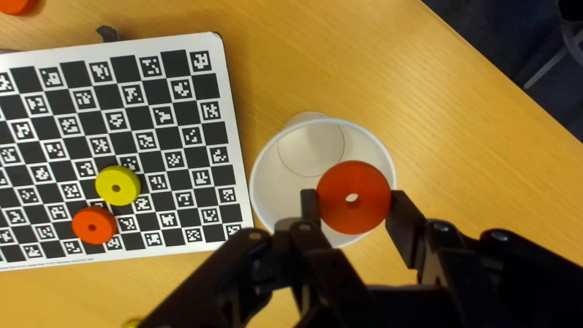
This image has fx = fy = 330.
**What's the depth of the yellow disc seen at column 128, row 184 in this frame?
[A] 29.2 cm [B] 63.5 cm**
[A]

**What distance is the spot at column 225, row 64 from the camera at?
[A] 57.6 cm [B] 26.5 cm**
[B]

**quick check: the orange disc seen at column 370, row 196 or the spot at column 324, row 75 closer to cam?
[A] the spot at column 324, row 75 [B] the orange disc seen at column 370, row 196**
[B]

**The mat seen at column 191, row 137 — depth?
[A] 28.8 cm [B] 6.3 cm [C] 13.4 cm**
[A]

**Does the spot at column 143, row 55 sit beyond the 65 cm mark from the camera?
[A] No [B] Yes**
[A]

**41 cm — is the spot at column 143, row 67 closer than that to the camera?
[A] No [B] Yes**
[B]

